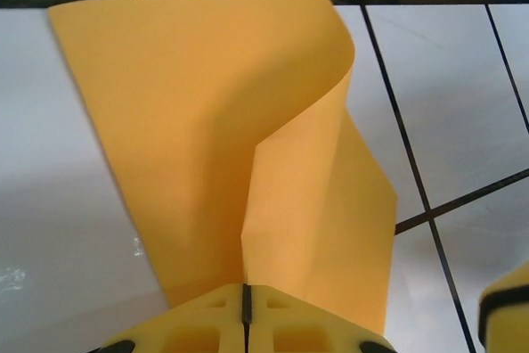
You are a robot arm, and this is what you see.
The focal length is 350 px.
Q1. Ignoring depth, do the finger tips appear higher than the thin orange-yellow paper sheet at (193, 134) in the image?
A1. no

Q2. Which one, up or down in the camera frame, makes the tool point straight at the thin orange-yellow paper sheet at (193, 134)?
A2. up

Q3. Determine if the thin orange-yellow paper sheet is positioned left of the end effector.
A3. yes

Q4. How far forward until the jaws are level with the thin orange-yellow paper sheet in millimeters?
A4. approximately 37 mm

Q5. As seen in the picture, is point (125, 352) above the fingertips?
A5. no

